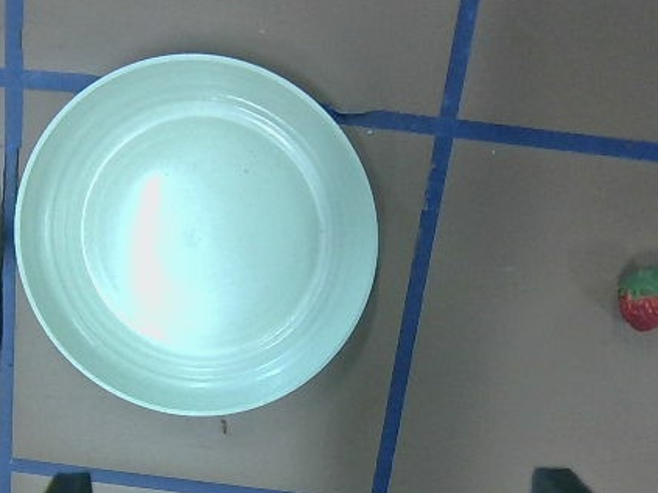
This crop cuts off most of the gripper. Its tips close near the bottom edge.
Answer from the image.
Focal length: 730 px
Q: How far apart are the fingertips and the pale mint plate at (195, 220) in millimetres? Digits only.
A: 271
